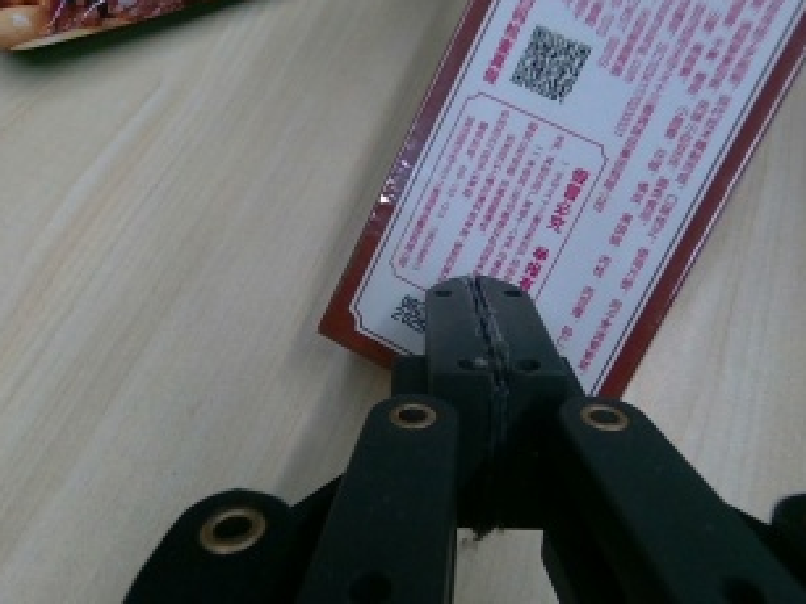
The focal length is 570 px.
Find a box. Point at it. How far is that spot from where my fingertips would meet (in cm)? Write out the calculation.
Where the fingertips would meet: pixel (474, 321), depth ≈ 11.2 cm
Box: pixel (602, 129), depth ≈ 11.5 cm
Ahead = object depth − fingertip depth = 11.5 − 11.2 = 0.3 cm
Right of the fingertips ≈ 2.6 cm
Down from the fingertips ≈ -3.9 cm
Total distance = √(ahead² + right² + down²) = √(0.3² + 2.6² + (-3.9)²) = 4.7 cm
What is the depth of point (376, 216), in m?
0.108
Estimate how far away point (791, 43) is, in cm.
10.7
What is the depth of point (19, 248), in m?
0.139
